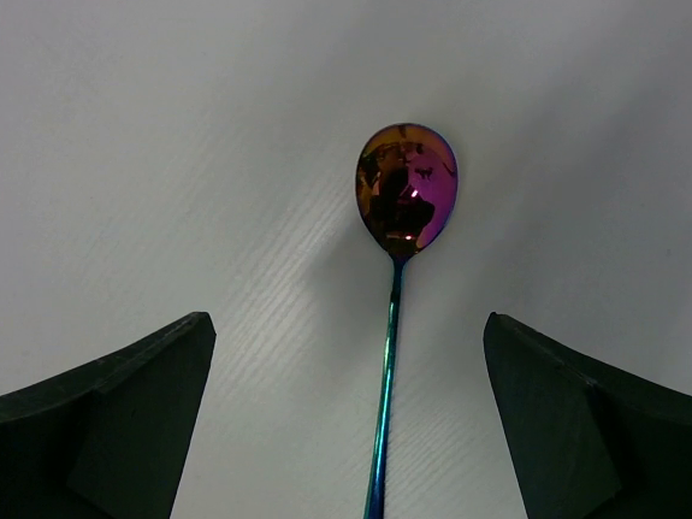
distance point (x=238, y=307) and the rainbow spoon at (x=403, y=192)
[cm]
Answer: approximately 9.6 cm
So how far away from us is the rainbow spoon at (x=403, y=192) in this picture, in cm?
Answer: approximately 17.0 cm
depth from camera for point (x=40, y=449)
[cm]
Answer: approximately 6.8 cm
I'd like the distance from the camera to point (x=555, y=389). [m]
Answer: approximately 0.097 m
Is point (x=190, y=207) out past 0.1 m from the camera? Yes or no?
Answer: yes
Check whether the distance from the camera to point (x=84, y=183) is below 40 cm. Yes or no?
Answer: yes
